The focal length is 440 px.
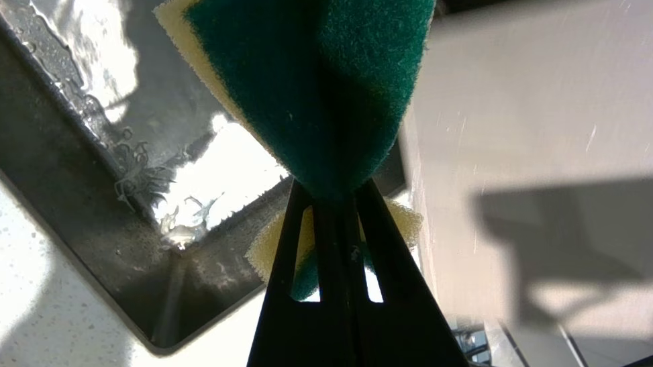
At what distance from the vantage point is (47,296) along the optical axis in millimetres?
321

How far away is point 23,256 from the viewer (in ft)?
1.025

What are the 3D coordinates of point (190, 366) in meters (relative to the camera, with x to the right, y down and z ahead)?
(-0.116, 0.156, 0.361)

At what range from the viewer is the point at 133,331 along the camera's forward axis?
13.60 inches

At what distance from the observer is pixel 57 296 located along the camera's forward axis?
1.061 ft

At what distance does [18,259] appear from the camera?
312 mm

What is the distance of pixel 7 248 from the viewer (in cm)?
30.8

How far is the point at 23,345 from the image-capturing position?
322mm

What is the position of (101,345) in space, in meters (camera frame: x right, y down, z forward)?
(-0.182, 0.131, 0.338)

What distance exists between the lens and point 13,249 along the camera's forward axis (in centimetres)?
31.0

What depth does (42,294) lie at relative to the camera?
32.0 centimetres
